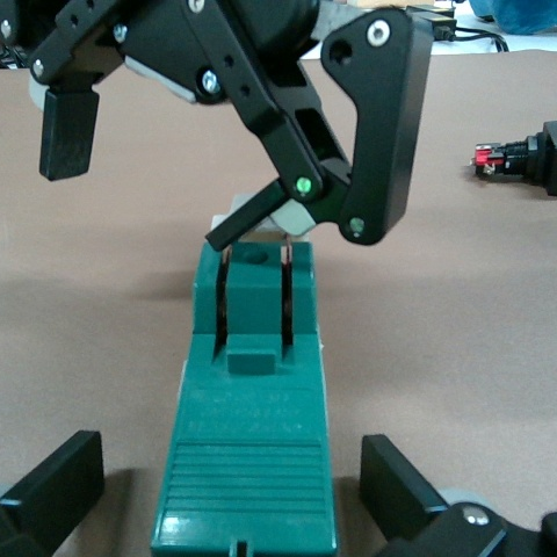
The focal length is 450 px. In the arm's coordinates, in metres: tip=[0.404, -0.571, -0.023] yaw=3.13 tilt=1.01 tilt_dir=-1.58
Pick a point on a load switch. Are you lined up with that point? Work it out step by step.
Load switch: pixel (248, 441)
Spot straight below the gripper: (235, 453)
Gap right in the image ≈ 0.007 m
Gap up in the image ≈ -0.024 m (measured in the arm's xy plane; from this camera angle, the point appears above the landing spot)
Image right, in the arm's axes = (cos(yaw), sin(yaw)) = (cos(3.13), sin(3.13)) = (-1.000, 0.012)
Image up, in the arm's axes = (-sin(yaw), cos(yaw)) = (-0.012, -1.000)
Move = gap right × image right + gap up × image up = 0.007 × (-1.000, 0.012) + (-0.024) × (-0.012, -1.000) = (-0.007, 0.024) m
New position = tip + move = (0.404, -0.571) + (-0.007, 0.024) = (0.397, -0.547) m
Distance to move = √((-0.007)² + 0.024²) = 0.025 m
Lined up (within 0.02 m)? 0.025 ≥ 0.02, so no
